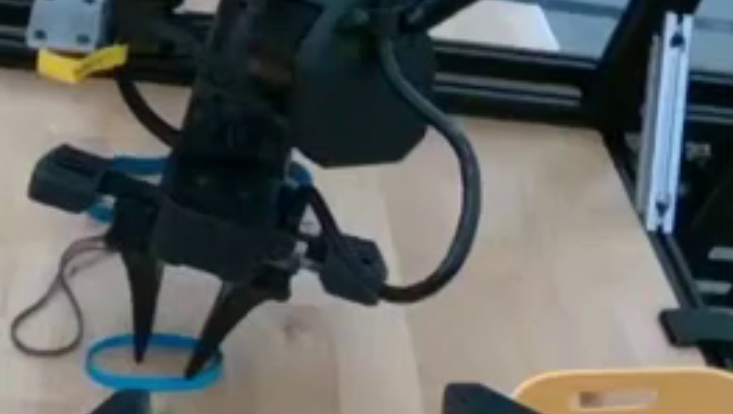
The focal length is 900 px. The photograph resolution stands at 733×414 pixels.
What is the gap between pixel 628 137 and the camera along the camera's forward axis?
0.74 metres

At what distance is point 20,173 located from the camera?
55.3 cm

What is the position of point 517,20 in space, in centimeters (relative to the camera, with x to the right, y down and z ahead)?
(12.7, -16.2, 83.5)

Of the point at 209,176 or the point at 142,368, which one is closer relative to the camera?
the point at 209,176

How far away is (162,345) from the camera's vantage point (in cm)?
48.5

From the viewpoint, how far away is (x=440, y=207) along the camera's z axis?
632 millimetres

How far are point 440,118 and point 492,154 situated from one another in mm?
323

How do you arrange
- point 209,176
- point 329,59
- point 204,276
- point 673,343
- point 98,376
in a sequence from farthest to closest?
point 673,343 > point 204,276 > point 98,376 > point 209,176 > point 329,59

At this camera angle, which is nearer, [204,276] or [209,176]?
[209,176]

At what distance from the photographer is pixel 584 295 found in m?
0.60

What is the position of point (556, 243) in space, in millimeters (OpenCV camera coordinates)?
(123, 25, 634)

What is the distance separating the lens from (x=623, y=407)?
1.555 ft

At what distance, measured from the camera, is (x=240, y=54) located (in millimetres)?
402

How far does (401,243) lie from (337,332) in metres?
0.09

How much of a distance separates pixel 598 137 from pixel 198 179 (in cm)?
42.3

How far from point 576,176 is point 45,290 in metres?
0.39

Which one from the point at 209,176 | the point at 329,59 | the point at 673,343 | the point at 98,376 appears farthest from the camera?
the point at 673,343

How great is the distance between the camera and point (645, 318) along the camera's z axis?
60.0 cm

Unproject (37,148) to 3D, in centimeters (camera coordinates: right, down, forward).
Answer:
(-21.9, -3.9, 57.4)

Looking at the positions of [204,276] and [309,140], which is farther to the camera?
[204,276]

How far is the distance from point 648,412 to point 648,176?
0.25 metres

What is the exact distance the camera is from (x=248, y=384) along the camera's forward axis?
483mm

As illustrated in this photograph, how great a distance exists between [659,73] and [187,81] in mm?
335
